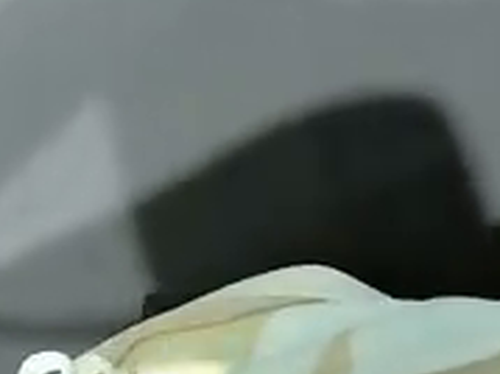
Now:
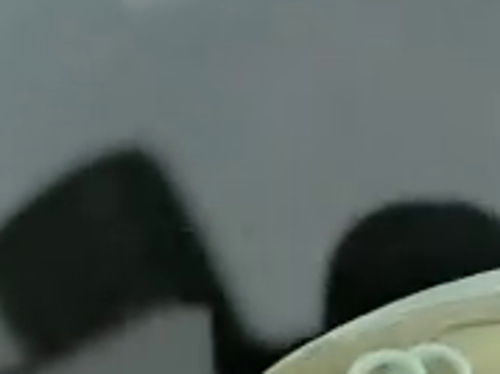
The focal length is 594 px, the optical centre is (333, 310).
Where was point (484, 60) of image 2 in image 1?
[229, 97]
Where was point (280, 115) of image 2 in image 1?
[91, 177]
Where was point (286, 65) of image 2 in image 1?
[92, 135]
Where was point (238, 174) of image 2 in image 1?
[69, 227]
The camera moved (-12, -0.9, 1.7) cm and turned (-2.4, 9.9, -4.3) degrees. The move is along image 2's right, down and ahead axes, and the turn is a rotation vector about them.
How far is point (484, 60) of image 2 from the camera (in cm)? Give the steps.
In image 1: (229, 97)
Lens distortion: too large to triangulate
Estimated depth ≈ 18.3 cm
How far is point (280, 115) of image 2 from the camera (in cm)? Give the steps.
In image 1: (91, 177)
Lens distortion: too large to triangulate
Estimated depth ≈ 19.5 cm
